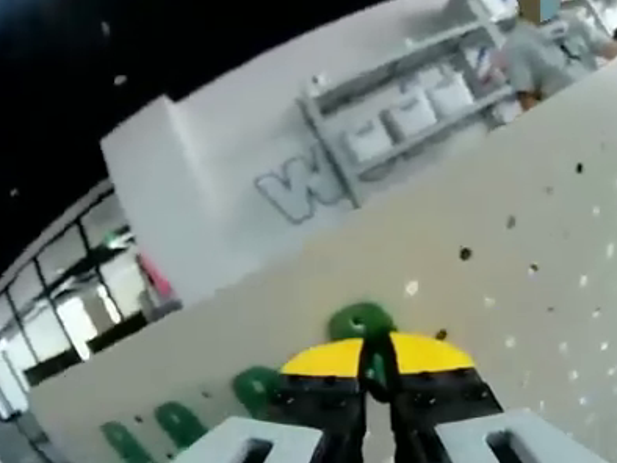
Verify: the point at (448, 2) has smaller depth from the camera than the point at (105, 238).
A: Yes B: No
A

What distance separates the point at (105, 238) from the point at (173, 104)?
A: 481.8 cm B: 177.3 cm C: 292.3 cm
B

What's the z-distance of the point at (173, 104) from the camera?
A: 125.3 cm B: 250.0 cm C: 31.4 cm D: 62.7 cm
B

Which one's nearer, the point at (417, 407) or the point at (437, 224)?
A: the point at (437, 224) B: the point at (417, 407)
B

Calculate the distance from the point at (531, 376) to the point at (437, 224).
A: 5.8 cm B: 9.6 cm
B

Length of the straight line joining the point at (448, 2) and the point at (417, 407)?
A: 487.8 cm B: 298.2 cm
B

